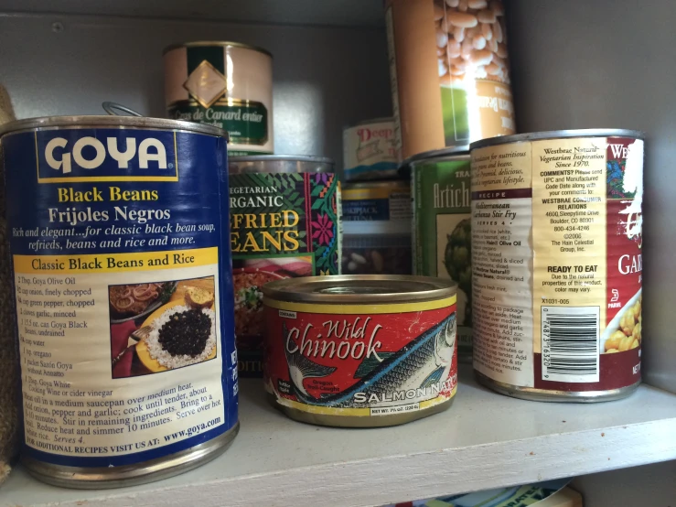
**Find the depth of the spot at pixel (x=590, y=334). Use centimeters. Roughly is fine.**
~35 centimeters

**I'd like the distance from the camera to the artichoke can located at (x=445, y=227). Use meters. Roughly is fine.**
~0.41 meters

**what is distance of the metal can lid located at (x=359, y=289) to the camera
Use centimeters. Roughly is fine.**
~38 centimeters

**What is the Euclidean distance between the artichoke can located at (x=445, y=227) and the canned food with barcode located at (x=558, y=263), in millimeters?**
~76 millimeters

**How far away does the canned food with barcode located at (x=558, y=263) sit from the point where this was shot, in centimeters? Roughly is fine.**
~35 centimeters

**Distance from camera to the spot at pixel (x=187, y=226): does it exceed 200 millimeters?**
yes

